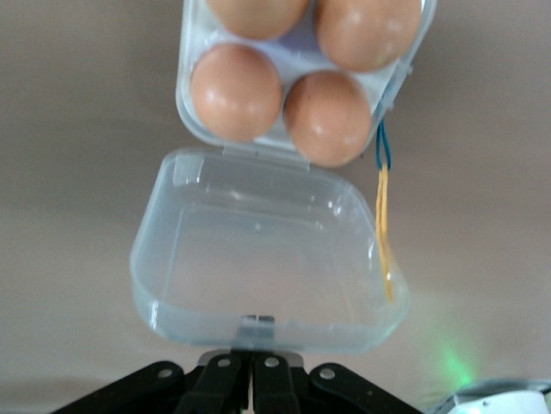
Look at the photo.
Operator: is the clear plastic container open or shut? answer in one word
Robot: open
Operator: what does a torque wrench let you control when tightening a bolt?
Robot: how much torque is applied
Operator: So which is further, point (195, 84) or point (125, 313)?
Robot: Point (125, 313).
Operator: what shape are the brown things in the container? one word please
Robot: oval
Operator: From the viewpoint of this shot, is the box @ (293, 65) under 11 cm away? Answer yes or no.
Robot: No.
Operator: How much greater is the camera distance to point (442, 67) than to point (250, 344)? (in centimetres)
Robot: Around 6.4 cm.
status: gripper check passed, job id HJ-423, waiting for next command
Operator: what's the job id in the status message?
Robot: HJ-423
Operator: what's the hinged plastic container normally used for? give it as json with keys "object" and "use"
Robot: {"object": "hinged plastic container", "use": "storing and carrying eggs"}
